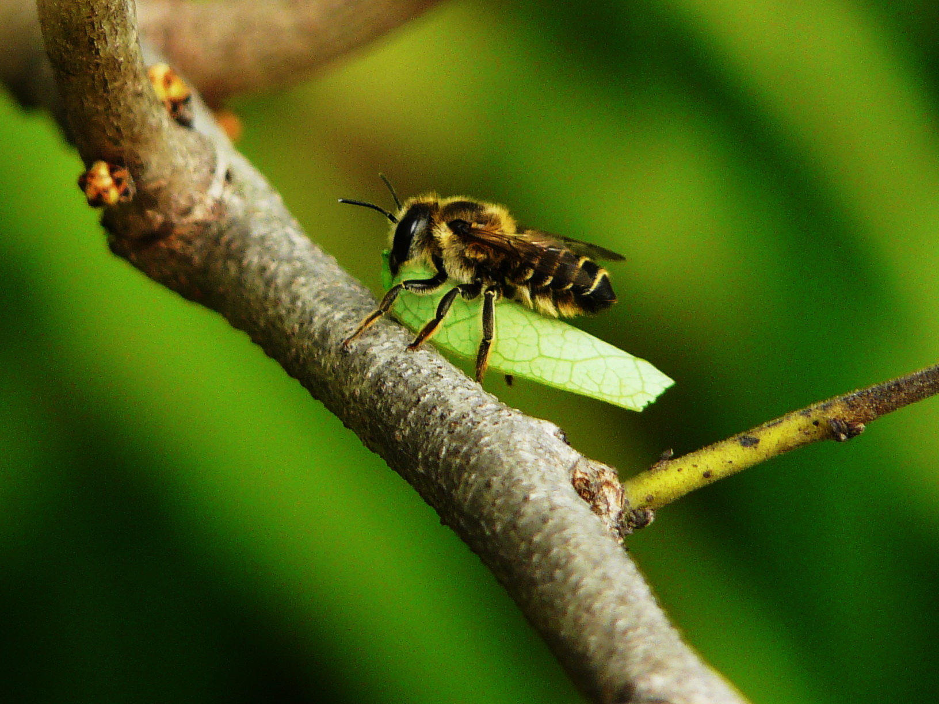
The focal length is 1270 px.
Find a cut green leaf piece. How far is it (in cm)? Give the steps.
Location: (534, 347)
Endpoints: (385, 284), (661, 391)
Size in pixels = √((661 − 385)² + (391 − 284)²) = 296 px
True size ≈ 1.2 cm
Distance from the camera = focal length × true size ÷ size in pixels = 1270 × 1.2 ÷ 296 = 5.1 cm
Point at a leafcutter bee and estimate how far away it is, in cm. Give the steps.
Location: (488, 265)
Endpoints: (342, 200), (612, 287)
Size in pixels = √((612 − 342)² + (287 − 200)²) = 284 px
True size ≈ 1.4 cm
Distance from the camera = focal length × true size ÷ size in pixels = 1270 × 1.4 ÷ 284 = 6.3 cm
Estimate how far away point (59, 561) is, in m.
0.067
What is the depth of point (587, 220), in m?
0.082
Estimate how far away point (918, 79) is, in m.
0.078
